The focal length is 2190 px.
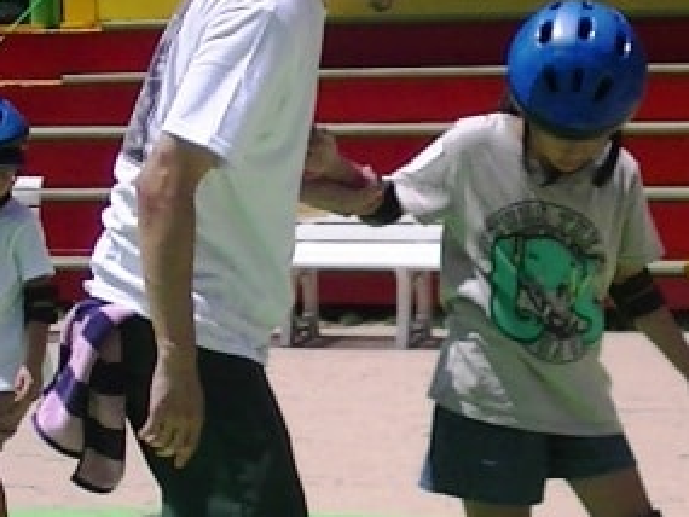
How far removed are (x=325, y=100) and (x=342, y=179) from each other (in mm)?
9083

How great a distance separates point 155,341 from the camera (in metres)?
4.29

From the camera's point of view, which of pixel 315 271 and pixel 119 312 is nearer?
pixel 119 312

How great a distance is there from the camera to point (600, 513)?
4.65 metres

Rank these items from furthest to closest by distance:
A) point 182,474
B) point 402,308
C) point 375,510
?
point 402,308 → point 375,510 → point 182,474

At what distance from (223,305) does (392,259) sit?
7.46m

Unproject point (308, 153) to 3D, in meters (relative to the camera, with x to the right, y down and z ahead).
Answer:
(-0.07, -0.22, 4.56)

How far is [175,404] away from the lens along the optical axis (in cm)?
398

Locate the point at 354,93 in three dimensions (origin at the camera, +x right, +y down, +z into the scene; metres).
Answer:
(0.06, -1.03, 13.75)

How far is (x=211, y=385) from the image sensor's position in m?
4.16

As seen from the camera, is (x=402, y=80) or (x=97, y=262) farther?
(x=402, y=80)

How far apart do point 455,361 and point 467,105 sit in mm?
8965

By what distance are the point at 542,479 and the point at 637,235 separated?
59cm

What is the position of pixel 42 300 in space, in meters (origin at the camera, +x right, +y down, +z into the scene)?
(-0.87, 0.12, 6.36)

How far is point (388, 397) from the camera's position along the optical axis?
10.1m

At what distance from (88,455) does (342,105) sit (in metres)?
9.34

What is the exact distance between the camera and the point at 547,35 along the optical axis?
14.9 ft

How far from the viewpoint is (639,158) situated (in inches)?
509

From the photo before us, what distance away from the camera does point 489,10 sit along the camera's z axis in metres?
15.4

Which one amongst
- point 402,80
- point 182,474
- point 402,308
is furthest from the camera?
point 402,80

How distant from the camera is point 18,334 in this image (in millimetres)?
6455

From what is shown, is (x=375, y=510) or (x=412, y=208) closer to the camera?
(x=412, y=208)

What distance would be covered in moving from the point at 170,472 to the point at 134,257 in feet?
1.48
